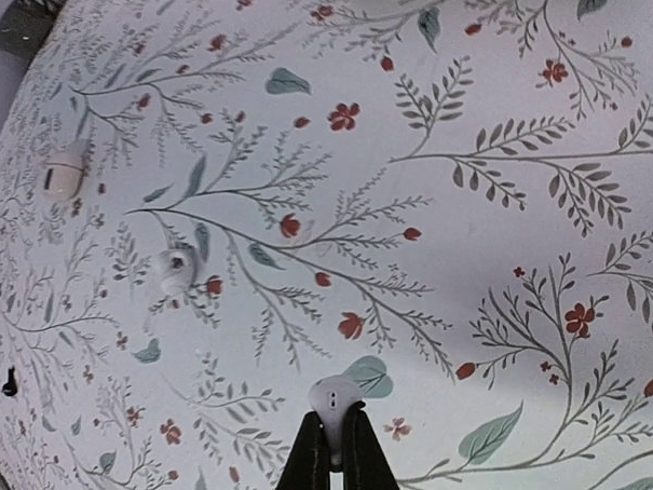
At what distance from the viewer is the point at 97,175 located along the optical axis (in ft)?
0.830

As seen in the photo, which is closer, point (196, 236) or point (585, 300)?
point (585, 300)

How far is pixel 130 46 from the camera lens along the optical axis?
278 millimetres

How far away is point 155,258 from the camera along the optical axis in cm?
19.5

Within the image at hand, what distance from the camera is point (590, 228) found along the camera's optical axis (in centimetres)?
12.4

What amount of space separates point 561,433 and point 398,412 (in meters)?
0.070

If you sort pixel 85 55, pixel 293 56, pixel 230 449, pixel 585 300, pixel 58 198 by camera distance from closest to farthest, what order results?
pixel 585 300 < pixel 230 449 < pixel 293 56 < pixel 58 198 < pixel 85 55

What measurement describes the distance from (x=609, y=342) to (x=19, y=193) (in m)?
0.529

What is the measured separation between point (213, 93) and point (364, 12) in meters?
0.107

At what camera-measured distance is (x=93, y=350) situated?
0.728 feet

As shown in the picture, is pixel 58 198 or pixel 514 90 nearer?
pixel 514 90

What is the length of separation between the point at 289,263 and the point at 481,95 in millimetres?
120

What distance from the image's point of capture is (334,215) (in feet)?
0.552

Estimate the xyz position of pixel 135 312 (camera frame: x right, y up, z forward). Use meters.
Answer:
(-0.120, -0.043, 0.209)

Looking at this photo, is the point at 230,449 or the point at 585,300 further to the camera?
the point at 230,449

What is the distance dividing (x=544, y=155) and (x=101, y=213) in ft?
0.928

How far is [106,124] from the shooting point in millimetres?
264

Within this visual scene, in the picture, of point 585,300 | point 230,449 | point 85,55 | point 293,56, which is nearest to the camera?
point 585,300

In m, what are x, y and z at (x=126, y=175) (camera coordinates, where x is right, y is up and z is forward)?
(-0.144, 0.049, 0.236)

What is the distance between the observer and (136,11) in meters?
0.294

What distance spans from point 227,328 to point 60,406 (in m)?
0.203

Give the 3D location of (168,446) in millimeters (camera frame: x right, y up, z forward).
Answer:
(-94, -120, 183)

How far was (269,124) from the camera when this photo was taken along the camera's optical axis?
0.192 m
